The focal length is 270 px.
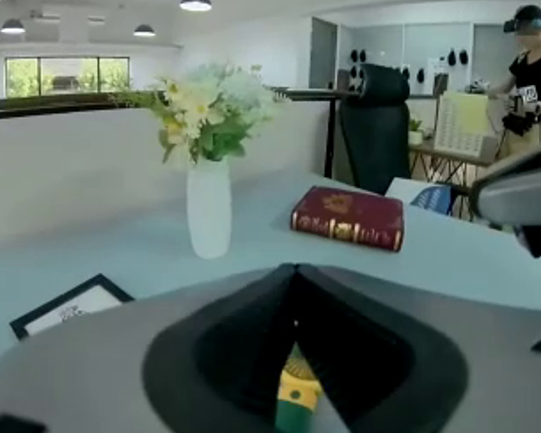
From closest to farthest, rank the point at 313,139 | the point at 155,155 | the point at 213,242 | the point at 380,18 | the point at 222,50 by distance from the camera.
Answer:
the point at 213,242 < the point at 155,155 < the point at 313,139 < the point at 380,18 < the point at 222,50

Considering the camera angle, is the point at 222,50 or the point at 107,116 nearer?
the point at 107,116

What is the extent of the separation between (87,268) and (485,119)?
5.337 feet

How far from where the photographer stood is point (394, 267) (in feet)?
1.494

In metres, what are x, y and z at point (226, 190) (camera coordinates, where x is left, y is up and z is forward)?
(0.072, 0.040, 0.435)

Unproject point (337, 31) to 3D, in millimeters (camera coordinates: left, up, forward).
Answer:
(-1288, 3480, 4141)

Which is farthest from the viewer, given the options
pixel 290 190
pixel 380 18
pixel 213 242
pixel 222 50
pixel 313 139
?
pixel 222 50

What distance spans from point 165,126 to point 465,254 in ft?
1.865

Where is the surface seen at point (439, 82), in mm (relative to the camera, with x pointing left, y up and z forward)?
(-1850, 1358, 2309)

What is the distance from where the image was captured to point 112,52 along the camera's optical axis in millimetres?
4432

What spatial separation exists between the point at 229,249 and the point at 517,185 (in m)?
0.443

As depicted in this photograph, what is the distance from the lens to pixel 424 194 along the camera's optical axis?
98.6 centimetres

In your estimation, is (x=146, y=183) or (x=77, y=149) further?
(x=146, y=183)

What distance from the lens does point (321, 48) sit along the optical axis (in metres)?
4.103

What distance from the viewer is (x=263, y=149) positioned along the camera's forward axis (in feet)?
2.650

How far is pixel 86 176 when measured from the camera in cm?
50.4

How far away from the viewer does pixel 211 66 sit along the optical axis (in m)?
0.290

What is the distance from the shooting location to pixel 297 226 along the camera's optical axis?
0.554 meters

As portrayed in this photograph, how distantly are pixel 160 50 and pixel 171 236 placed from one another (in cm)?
613.6

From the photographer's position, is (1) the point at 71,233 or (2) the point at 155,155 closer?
(1) the point at 71,233

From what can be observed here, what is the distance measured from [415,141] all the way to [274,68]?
3584mm

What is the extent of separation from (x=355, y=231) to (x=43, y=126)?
0.626 metres

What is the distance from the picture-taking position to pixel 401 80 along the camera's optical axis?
38.47 inches
